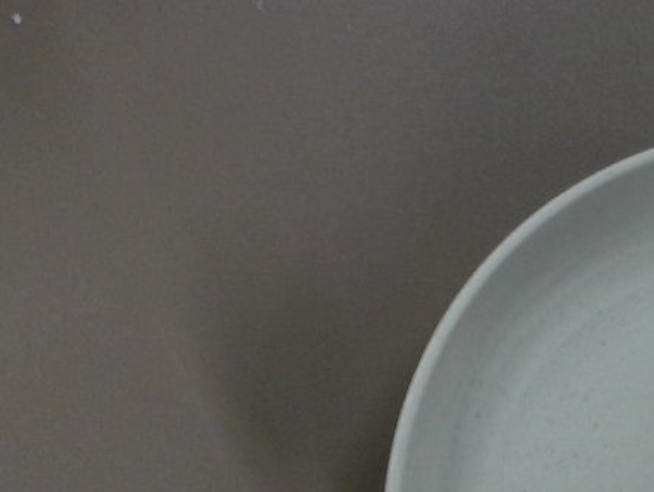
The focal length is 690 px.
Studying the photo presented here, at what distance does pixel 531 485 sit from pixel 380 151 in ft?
0.316

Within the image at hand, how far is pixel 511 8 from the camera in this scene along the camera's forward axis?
20.3cm

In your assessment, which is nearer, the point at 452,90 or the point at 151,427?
the point at 151,427

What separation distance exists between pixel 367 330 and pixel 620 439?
0.242ft

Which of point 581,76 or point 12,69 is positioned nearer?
point 12,69

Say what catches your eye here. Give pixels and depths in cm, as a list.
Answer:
- plate (641, 391): 18.6 cm

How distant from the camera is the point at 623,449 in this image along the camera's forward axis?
0.184 metres

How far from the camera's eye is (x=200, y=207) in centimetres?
18.0

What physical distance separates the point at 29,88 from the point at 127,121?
0.025 m

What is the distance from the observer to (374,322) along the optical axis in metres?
0.183

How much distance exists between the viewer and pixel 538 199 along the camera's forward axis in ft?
0.643

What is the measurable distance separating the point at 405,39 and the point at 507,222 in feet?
0.195

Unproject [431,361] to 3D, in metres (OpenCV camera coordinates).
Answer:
(0.025, 0.028, 0.167)

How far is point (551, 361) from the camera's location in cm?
18.4

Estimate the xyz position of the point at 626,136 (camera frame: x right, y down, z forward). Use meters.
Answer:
(0.089, -0.033, 0.203)

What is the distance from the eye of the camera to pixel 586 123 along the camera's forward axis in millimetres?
201

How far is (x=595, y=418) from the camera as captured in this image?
0.603ft
